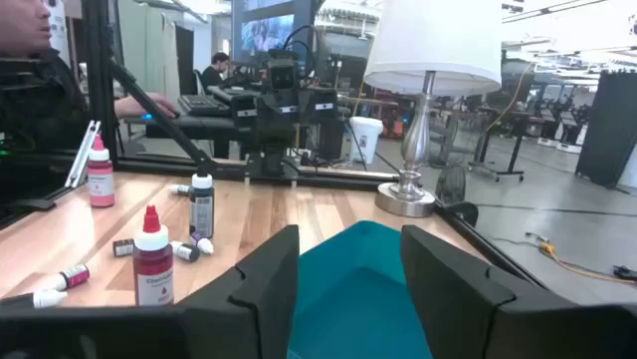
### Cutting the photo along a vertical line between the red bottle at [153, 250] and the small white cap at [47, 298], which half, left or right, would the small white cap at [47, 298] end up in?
Left.

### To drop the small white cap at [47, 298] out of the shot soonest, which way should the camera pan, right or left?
Right.

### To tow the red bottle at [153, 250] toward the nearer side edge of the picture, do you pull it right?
No.

